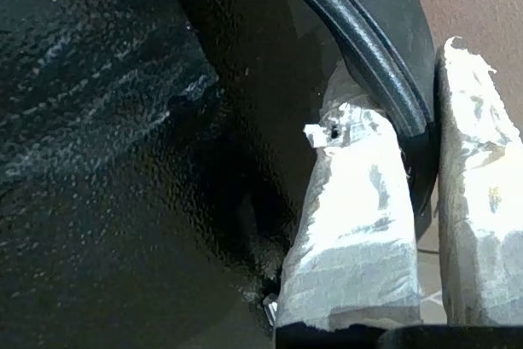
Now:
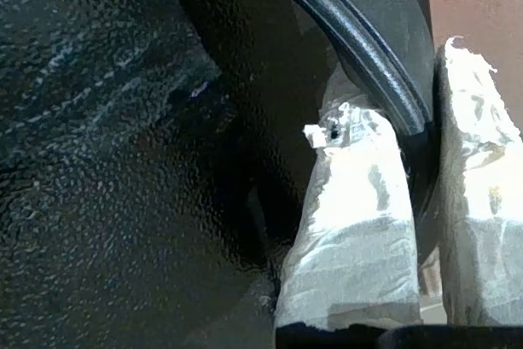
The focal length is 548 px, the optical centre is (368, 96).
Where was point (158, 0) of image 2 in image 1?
moved
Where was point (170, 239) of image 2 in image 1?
moved
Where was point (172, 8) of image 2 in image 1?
moved
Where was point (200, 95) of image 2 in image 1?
moved
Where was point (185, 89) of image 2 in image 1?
moved
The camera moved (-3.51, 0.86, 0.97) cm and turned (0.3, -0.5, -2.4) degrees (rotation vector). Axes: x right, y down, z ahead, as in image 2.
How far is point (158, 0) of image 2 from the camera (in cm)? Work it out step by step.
In image 1: it moved, so can't triangulate
Estimated depth ≈ 11.2 cm
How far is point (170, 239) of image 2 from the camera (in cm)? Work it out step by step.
In image 1: it moved, so can't triangulate
Estimated depth ≈ 12.9 cm
